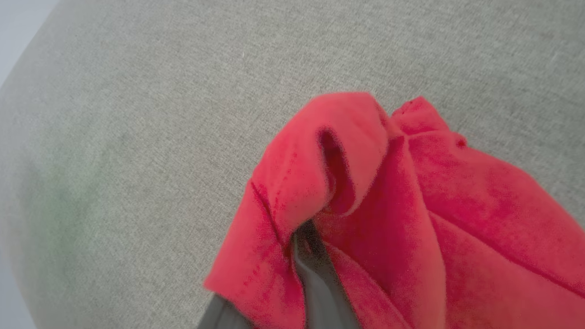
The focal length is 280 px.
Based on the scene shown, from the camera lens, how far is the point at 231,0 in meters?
0.233

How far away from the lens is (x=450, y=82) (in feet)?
0.439

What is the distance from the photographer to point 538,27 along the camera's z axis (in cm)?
13.0

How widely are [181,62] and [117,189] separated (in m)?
0.115

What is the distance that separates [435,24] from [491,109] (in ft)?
0.189

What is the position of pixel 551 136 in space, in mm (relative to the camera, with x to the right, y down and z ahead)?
(101, -11, 110)

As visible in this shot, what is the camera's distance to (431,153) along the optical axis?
119 millimetres

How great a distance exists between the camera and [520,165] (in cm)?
11.0

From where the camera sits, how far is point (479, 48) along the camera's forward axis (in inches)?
5.35

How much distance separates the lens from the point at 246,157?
164mm

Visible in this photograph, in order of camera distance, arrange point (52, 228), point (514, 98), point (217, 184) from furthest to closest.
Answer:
point (52, 228)
point (217, 184)
point (514, 98)

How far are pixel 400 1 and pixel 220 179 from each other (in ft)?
0.478

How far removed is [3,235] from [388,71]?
392mm

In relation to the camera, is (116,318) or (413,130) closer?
(413,130)

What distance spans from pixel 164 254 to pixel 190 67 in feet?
0.468

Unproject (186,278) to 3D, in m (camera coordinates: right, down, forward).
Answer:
(-0.063, 0.067, 0.153)

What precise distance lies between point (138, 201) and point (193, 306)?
0.090 meters

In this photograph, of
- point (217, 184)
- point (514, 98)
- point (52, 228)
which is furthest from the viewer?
point (52, 228)

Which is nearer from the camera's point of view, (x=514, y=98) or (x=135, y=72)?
(x=514, y=98)

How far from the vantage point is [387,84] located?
146mm

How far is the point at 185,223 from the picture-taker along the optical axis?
16.7cm

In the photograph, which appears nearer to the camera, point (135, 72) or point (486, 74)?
point (486, 74)

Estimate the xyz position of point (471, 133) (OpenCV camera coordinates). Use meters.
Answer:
(0.077, -0.013, 0.121)
